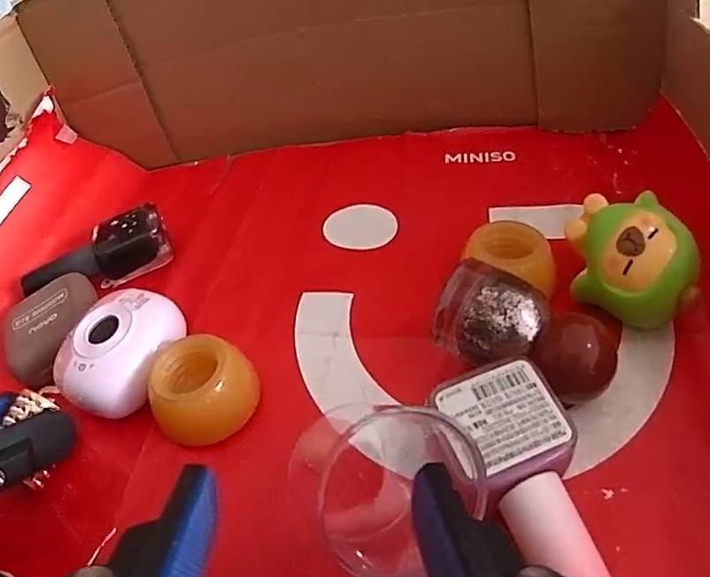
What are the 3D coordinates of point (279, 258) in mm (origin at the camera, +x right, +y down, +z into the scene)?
(-32, -13, 228)

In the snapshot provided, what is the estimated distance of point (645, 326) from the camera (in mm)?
163

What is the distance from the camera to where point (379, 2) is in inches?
9.25

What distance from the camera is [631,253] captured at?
15.5 cm

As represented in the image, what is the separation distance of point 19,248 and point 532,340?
0.251 m

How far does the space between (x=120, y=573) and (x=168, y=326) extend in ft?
0.392

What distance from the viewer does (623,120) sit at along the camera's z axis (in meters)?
0.250

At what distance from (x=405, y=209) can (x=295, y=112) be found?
0.093 meters

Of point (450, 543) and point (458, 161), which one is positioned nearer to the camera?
point (450, 543)

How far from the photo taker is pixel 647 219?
0.514 feet

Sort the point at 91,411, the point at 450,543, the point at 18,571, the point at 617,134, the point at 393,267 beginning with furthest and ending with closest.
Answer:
the point at 617,134 > the point at 393,267 > the point at 91,411 > the point at 18,571 > the point at 450,543

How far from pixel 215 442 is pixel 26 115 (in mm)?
244

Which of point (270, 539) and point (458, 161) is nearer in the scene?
point (270, 539)

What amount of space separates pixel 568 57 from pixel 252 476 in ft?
0.760

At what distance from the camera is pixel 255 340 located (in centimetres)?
19.7

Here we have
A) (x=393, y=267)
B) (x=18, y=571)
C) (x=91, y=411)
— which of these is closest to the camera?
(x=18, y=571)

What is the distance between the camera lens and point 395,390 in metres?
0.171

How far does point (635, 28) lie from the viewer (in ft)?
0.704

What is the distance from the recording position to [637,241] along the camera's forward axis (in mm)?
154

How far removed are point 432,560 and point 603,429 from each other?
81 millimetres

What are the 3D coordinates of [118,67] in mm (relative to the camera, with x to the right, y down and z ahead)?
(-134, -132, 276)

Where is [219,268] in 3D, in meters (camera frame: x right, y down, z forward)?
(-0.059, -0.009, 0.232)

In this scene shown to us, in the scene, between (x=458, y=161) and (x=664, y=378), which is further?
(x=458, y=161)
